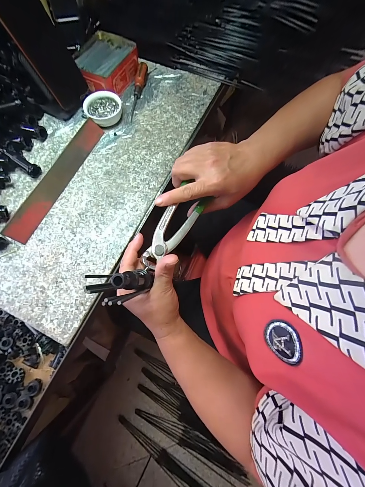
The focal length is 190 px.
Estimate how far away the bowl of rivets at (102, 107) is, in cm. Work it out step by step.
Opposite edges: (82, 109), (122, 109)
True size ≈ 7.8 cm
Size in pixels = 122 − 82 = 40 px
Distance = focal length × true size ÷ size in pixels = 190 × 7.8 ÷ 40 = 37.0 cm
